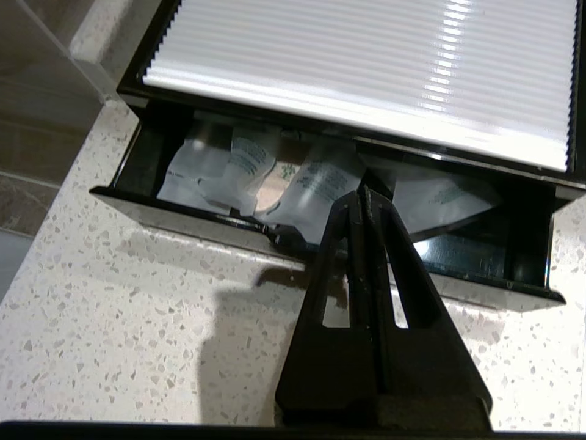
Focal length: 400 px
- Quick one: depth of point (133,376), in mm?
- It's about 212 millimeters away.
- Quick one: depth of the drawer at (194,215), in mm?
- It's about 182 millimeters away.
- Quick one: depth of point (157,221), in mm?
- It's about 211 millimeters away.
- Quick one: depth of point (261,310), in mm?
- It's about 216 millimeters away.
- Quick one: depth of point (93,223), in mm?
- It's about 242 millimeters away.
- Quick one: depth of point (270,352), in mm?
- It's about 208 millimeters away.
